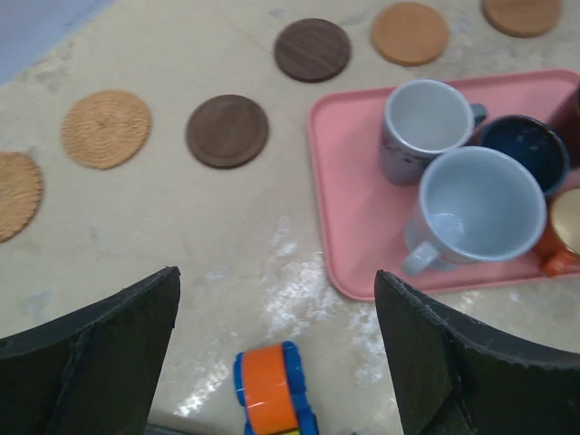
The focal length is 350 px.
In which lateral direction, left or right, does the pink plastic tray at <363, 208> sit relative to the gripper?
right
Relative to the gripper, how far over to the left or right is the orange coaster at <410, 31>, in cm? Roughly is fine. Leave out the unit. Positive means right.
14
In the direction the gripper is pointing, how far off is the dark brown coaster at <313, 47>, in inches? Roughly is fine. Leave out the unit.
13
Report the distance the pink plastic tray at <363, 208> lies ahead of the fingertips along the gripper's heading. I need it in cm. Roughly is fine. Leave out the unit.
16
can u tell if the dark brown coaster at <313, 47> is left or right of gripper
right
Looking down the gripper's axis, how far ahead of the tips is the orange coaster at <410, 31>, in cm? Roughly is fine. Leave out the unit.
36
